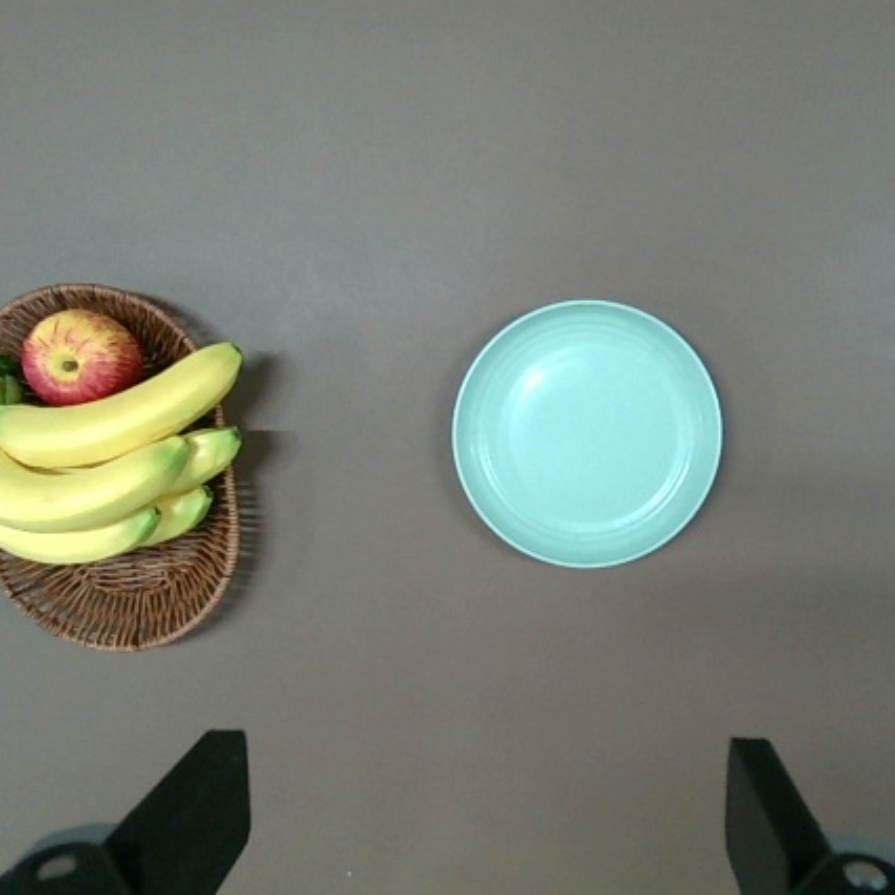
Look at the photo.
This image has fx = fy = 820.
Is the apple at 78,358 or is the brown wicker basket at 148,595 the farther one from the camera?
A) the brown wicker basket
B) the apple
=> A)
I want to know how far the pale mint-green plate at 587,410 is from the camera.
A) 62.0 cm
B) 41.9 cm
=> A)
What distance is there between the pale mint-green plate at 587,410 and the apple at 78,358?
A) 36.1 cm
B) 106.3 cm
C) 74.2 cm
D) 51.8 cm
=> A)
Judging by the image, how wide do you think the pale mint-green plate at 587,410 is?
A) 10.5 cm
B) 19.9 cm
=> B)
